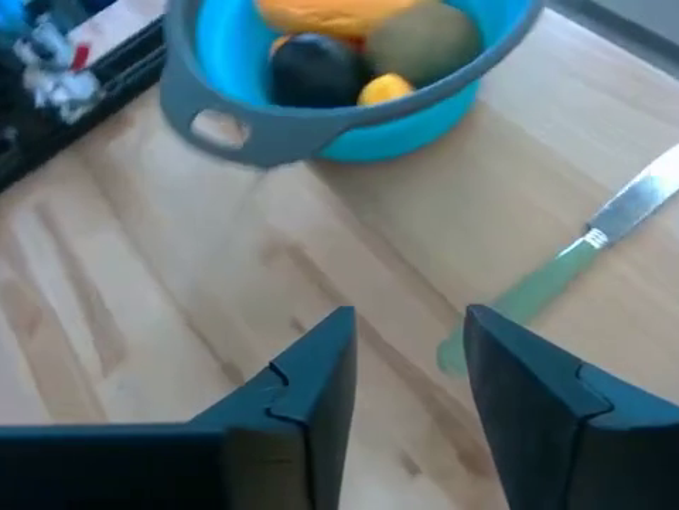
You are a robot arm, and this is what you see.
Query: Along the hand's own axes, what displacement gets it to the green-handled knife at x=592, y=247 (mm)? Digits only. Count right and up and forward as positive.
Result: (100, -25, 128)
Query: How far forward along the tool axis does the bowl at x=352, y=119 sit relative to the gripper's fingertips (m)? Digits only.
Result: 0.106
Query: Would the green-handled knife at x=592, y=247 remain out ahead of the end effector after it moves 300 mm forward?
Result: no
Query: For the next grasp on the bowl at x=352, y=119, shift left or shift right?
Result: left
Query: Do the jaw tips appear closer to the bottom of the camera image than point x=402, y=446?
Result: no
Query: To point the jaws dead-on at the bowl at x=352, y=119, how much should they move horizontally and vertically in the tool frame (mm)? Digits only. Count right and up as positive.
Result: (-21, 40)
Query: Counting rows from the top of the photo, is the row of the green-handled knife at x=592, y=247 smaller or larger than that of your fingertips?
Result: smaller
